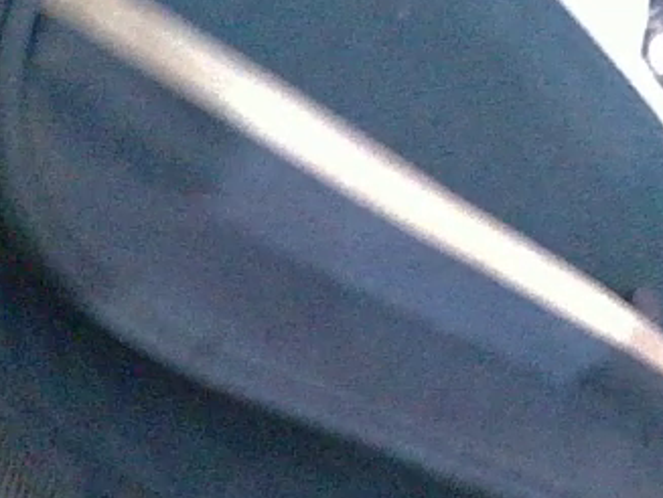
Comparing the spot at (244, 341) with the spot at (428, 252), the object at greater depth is the spot at (428, 252).
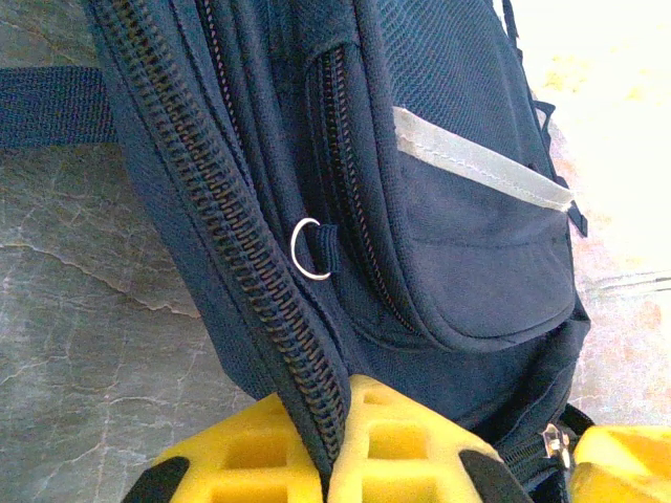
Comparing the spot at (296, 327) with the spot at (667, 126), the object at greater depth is the spot at (667, 126).
